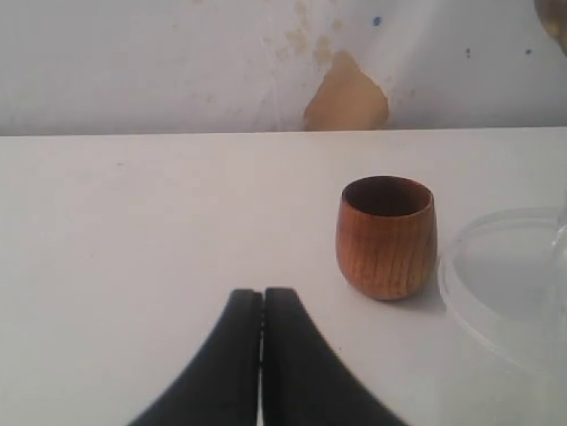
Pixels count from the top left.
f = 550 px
From where this photo was taken, how far away is the point at (405,408) (mm)?
351 millimetres
Please report the distance between the lens and the point at (46,38). Answer in mm.
651 millimetres
Give the 3D distance separating the point at (46,38) and the point at (105,138). Answer in mm.
138 millimetres
what depth is the point at (41,379) at
Answer in mm.
376 millimetres
What's the camera's distance to the point at (105,138) (mm)?
703 millimetres
What's the z-distance of the point at (34,79) from the camera (mm)?
688 millimetres
Tell me how far into the scene the point at (45,334) sits, measured from the camera. Answer in mm.
409 millimetres
In this picture, how far from the camera is the point at (462,106) (mm)?
695 millimetres
